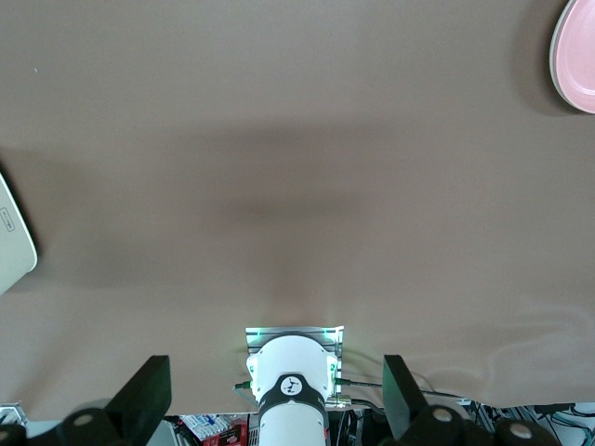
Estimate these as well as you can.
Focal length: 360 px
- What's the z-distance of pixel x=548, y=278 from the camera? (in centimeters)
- about 67.3 centimeters
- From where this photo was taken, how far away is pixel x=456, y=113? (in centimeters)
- about 52.6 centimeters
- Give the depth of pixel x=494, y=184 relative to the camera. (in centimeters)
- about 58.0 centimeters
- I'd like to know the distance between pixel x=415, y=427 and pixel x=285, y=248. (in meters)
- about 0.529 meters
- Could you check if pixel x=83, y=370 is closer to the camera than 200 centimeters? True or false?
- true
